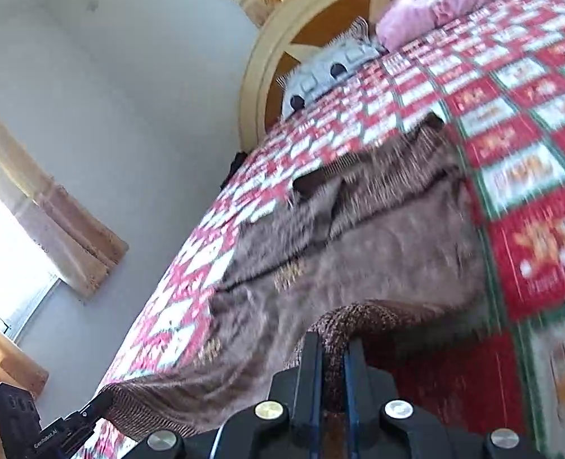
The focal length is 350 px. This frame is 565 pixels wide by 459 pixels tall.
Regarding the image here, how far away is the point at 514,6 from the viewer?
720mm

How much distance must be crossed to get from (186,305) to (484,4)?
143.7 cm

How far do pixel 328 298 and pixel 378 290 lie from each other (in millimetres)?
67

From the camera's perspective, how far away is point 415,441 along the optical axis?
0.060 m

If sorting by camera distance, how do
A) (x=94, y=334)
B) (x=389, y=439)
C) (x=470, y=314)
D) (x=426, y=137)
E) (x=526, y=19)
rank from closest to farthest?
(x=389, y=439)
(x=470, y=314)
(x=426, y=137)
(x=526, y=19)
(x=94, y=334)

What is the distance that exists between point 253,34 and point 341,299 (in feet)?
6.413

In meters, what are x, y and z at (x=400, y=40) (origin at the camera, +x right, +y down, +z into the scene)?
(0.462, -0.800, 1.228)

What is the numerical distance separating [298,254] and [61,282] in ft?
5.047

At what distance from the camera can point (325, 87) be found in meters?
1.530

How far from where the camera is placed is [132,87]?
2.215 m

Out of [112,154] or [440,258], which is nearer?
[440,258]

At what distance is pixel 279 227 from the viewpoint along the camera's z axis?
58.2 centimetres

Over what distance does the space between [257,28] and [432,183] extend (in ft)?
6.168

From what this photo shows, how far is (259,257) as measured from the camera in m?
0.541

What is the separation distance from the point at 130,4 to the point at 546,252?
8.442 ft

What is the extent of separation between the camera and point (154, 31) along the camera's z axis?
1923 mm

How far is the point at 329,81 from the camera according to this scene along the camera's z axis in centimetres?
151.1

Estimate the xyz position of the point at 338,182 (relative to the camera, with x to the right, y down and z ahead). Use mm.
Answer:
(82, -70, 503)

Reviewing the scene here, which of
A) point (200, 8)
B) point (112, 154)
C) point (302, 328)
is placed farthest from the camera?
point (112, 154)

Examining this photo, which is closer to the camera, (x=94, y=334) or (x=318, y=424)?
(x=318, y=424)

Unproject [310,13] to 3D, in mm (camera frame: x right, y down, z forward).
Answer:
(110, -1162, 1597)

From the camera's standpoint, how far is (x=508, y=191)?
24.5 centimetres

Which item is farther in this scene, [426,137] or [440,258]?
[426,137]
